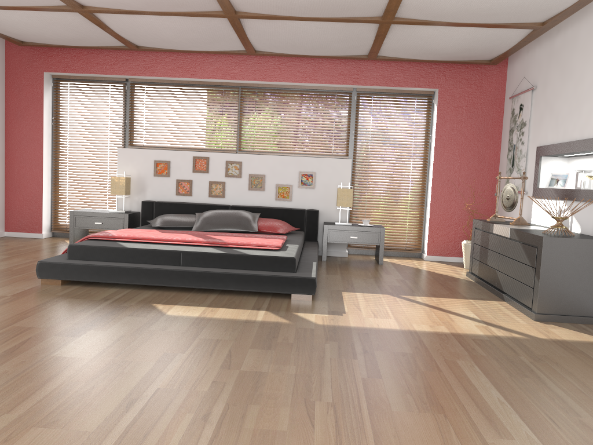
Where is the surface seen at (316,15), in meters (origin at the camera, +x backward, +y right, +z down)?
(-4.49, 0.17, -1.81)

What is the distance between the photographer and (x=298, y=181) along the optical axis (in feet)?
20.7

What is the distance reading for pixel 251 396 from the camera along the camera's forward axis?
2.17 metres

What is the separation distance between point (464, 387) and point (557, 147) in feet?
10.3

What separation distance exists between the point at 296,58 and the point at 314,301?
3.51 m

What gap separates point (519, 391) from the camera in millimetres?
2367

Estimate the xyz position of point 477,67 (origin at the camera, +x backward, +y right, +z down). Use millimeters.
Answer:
(-6180, 2178, -1864)

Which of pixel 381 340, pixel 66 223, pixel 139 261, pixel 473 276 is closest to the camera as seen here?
pixel 381 340

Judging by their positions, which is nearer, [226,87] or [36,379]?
[36,379]

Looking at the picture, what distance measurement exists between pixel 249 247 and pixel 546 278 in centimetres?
230

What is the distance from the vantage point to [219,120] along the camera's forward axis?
6.62 m

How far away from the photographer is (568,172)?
5009 mm

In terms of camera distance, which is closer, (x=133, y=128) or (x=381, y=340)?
(x=381, y=340)

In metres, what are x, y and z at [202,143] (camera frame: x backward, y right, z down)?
(-6.58, -1.21, -1.01)

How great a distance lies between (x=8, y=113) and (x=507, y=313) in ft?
20.4

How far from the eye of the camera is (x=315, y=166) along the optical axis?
20.6 ft

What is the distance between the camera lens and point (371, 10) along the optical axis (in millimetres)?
4315

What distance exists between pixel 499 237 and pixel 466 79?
251 centimetres

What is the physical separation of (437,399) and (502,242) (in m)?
2.58

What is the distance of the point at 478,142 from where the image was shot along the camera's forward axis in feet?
20.5

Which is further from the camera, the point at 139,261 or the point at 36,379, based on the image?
the point at 139,261

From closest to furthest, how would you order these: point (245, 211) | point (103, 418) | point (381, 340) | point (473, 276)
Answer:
point (103, 418) → point (381, 340) → point (473, 276) → point (245, 211)

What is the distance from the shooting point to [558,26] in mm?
4851
